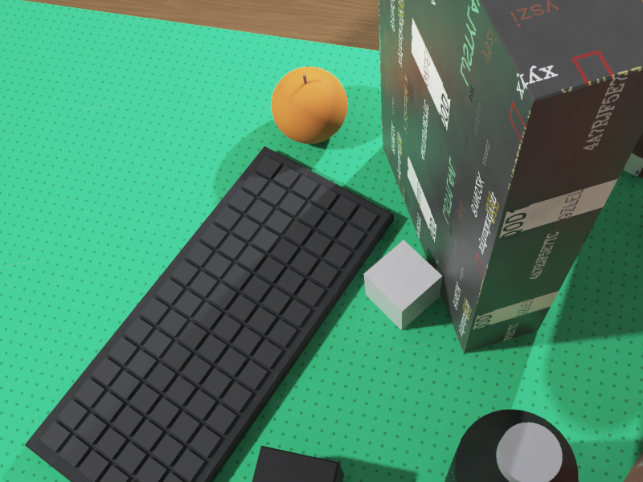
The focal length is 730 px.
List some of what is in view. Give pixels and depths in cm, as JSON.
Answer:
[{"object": "cube", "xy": [403, 284], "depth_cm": 52.8}, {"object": "keyboard", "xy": [215, 331], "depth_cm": 55.0}]

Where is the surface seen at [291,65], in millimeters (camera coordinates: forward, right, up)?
(679, -28, 164)

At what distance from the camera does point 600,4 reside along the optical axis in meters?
0.29

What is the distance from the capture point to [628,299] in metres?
0.55

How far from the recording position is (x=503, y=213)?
34.7cm

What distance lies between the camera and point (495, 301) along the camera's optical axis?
458 mm

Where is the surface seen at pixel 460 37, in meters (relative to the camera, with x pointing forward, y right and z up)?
(0.333, 0.063, 0.093)

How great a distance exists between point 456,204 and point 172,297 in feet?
0.81

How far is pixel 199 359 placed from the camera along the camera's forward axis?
541mm

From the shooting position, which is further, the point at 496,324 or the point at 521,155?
the point at 496,324

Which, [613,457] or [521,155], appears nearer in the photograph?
[521,155]

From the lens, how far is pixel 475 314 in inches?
18.47

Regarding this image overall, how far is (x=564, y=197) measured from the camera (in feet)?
1.15

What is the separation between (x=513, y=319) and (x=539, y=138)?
232 millimetres

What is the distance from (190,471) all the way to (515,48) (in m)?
0.36

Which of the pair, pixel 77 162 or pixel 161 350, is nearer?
pixel 161 350

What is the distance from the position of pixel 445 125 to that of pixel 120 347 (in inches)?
11.92

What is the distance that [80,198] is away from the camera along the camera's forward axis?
24.97 inches
